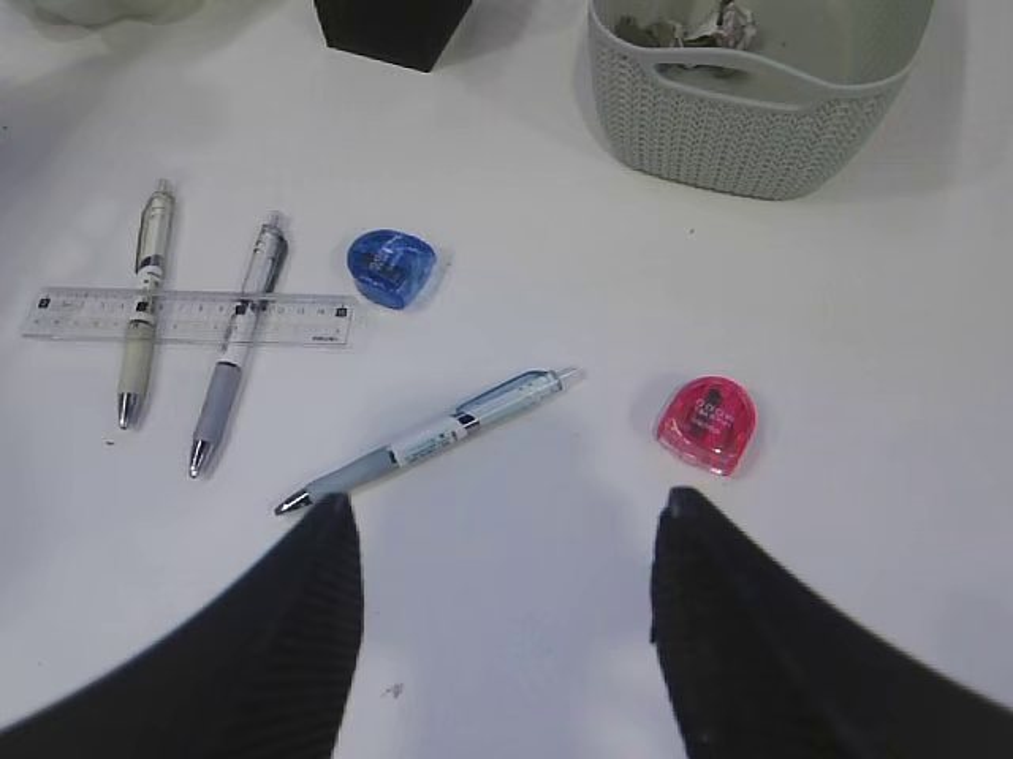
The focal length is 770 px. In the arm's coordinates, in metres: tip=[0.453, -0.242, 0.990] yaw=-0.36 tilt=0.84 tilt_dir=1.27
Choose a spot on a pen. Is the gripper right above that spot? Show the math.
Pen: pixel (426, 440)
Where the gripper would land: (526, 623)
Gap right in the image ≈ -0.043 m
Gap up in the image ≈ 0.078 m
Image right, in the arm's axes = (cos(yaw), sin(yaw)) = (cos(-0.36), sin(-0.36)) = (0.936, -0.352)
Image up, in the arm's axes = (-sin(yaw), cos(yaw)) = (0.352, 0.936)
Move = gap right * image right + gap up * image up = -0.043 * (0.936, -0.352) + 0.078 * (0.352, 0.936) = (-0.013, 0.088) m
New position = tip + move = (0.453, -0.242) + (-0.013, 0.088) = (0.440, -0.154) m
Length of the move = sqrt((-0.013)^2 + 0.088^2) = 0.089 m
Lined up (within 0.02 m)? 0.089 >= 0.02, so no
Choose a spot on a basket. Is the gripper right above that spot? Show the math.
Basket: pixel (744, 119)
Where the gripper would land: (526, 623)
Gap right in the image ≈ 0.104 m
Gap up in the image ≈ 0.211 m
Image right, in the arm's axes = (cos(yaw), sin(yaw)) = (cos(-0.36), sin(-0.36)) = (0.936, -0.352)
Image up, in the arm's axes = (-sin(yaw), cos(yaw)) = (0.352, 0.936)
Move = gap right * image right + gap up * image up = 0.104 * (0.936, -0.352) + 0.211 * (0.352, 0.936) = (0.172, 0.161) m
New position = tip + move = (0.453, -0.242) + (0.172, 0.161) = (0.625, -0.081) m
Length of the move = sqrt(0.172^2 + 0.161^2) = 0.236 m
Lined up (within 0.02 m)? 0.236 >= 0.02, so no
